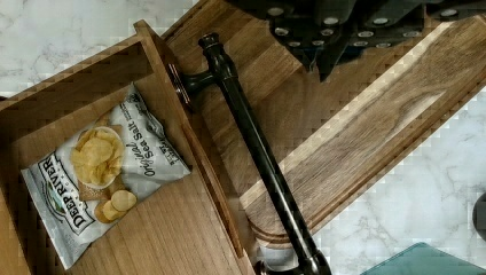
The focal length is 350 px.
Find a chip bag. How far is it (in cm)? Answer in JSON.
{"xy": [117, 160], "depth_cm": 38.3}
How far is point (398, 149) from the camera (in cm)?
41.7
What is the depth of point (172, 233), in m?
0.416
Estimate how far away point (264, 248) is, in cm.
42.9
